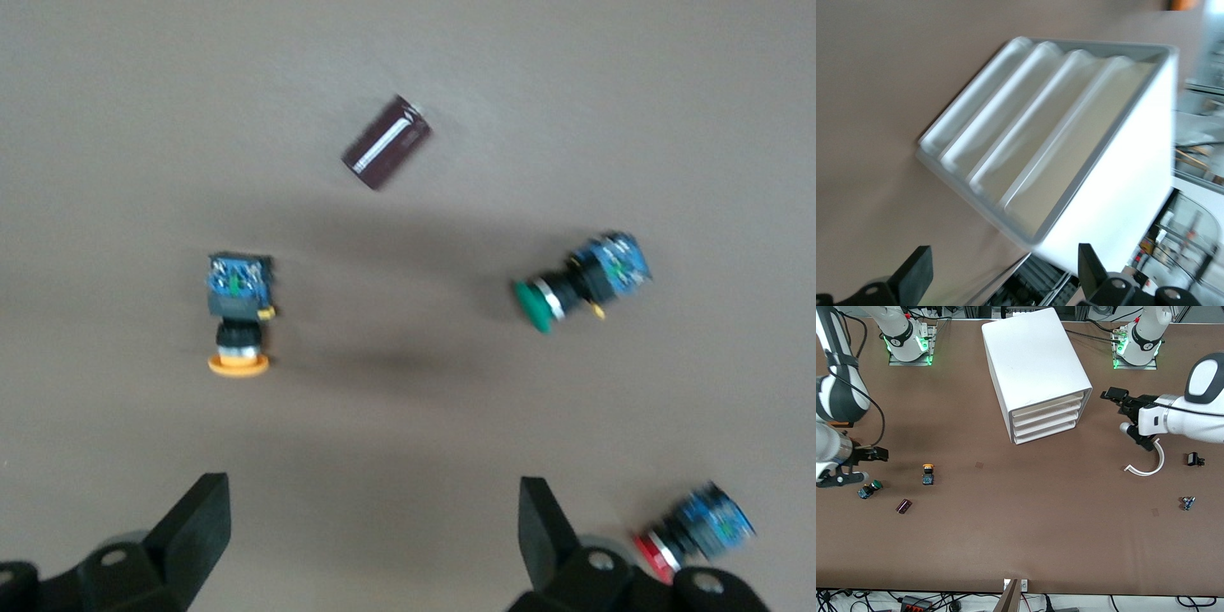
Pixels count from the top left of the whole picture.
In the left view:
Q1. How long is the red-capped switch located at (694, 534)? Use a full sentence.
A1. The estimate for the length of the red-capped switch located at (694, 534) is 78 mm.

